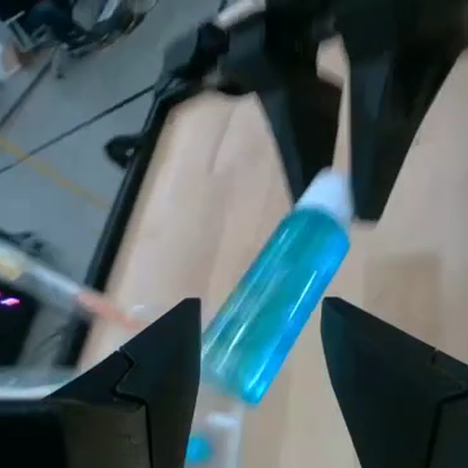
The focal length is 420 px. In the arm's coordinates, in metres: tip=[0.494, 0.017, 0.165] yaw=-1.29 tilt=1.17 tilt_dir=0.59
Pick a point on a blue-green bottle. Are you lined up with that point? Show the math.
Blue-green bottle: pixel (252, 330)
Going straight down, the gripper lands at: (290, 336)
Gap right in the picture ≈ -0.009 m
Gap up in the picture ≈ 0.002 m
Picture right, in the arm's axes = (cos(yaw), sin(yaw)) = (cos(-1.29), sin(-1.29)) = (0.277, -0.961)
Picture up, in the arm's axes = (-sin(yaw), cos(yaw)) = (0.961, 0.277)
Move = gap right · picture right + gap up · picture up = -0.009 · (0.277, -0.961) + 0.002 · (0.961, 0.277) = (-0.001, 0.009) m
Goal = tip + move = (0.494, 0.017) + (-0.001, 0.009) = (0.493, 0.026) m
Distance to move = √((-0.001)² + 0.009²) = 0.009 m
Lined up (within 0.02 m)? 0.009 < 0.02, so yes
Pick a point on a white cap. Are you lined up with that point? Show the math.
White cap: pixel (325, 196)
Going straight down, the gripper lands at: (290, 336)
Gap right in the picture ≈ 0.017 m
Gap up in the picture ≈ 0.052 m
Picture right, in the arm's axes = (cos(yaw), sin(yaw)) = (cos(-1.29), sin(-1.29)) = (0.277, -0.961)
Picture up, in the arm's axes = (-sin(yaw), cos(yaw)) = (0.961, 0.277)
Move = gap right · picture right + gap up · picture up = 0.017 · (0.277, -0.961) + 0.052 · (0.961, 0.277) = (0.055, -0.002) m
Goal = tip + move = (0.494, 0.017) + (0.055, -0.002) = (0.549, 0.015) m
Distance to move = √(0.055² + (-0.002)²) = 0.055 m
Lined up (within 0.02 m)? 0.055 ≥ 0.02, so no
